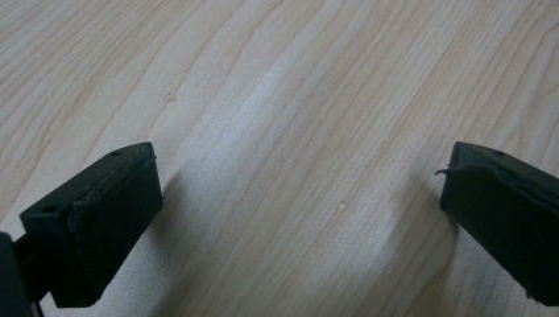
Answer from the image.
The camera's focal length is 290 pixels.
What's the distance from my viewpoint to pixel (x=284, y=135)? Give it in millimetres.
103 mm
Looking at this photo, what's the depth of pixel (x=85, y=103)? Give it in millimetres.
108 mm
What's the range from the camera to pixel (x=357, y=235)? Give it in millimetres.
91 mm
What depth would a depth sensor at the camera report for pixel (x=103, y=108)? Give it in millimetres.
107 mm
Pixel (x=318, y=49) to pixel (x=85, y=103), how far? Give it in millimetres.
93 mm
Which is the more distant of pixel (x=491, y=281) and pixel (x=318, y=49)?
Pixel (x=318, y=49)
